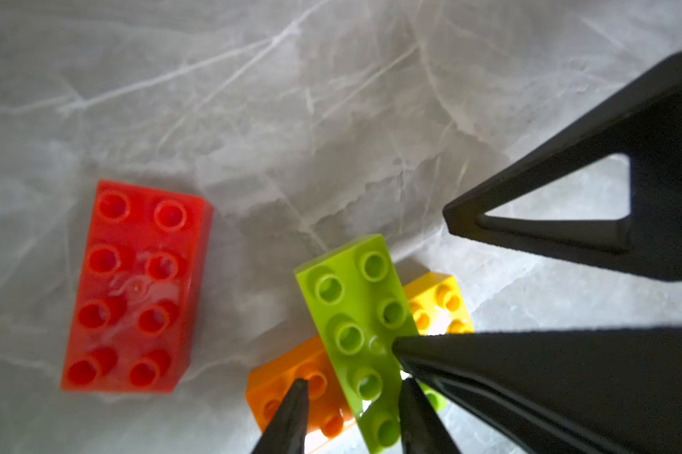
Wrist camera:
Q: What left-right shift would put the TCP in line with the orange brick at <265, 390>? Reply in plain English.
A: Measured sideways from the fingers, the position of the orange brick at <265, 390> is 32 mm to the left.
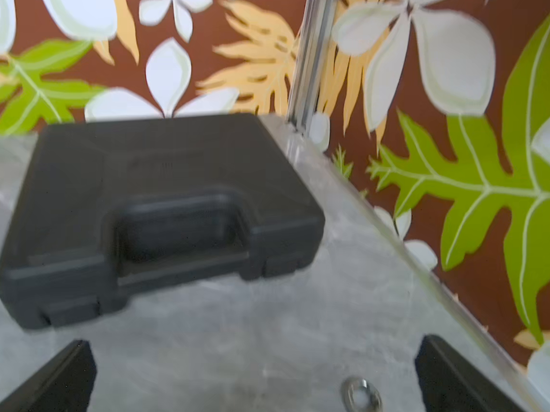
Q: What left-right shift would put the TCP in line with the black case at <159, 206>? Reply in plain English.
A: Measured sideways from the fingers, the position of the black case at <159, 206> is 70 mm to the left.
